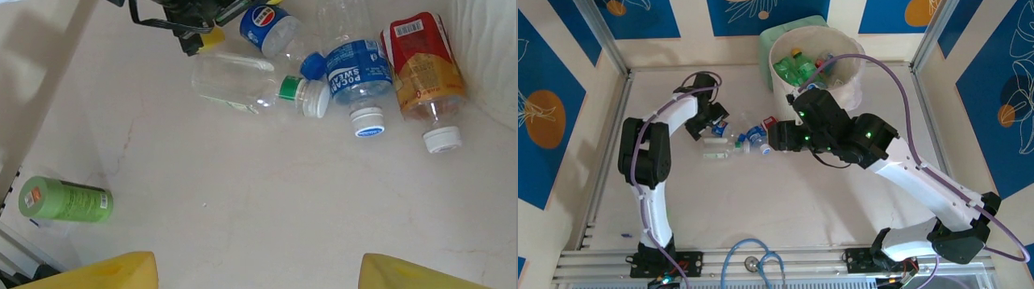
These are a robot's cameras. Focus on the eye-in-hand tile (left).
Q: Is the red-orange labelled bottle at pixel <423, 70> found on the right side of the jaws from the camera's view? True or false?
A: true
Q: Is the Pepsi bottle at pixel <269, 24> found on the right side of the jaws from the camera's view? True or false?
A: true
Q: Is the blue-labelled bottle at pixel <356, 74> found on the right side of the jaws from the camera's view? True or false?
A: true
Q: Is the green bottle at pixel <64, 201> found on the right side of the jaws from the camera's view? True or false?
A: false
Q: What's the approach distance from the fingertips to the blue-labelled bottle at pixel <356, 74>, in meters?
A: 0.280 m
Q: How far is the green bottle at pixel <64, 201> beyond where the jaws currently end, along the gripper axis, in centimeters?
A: 29.0 cm
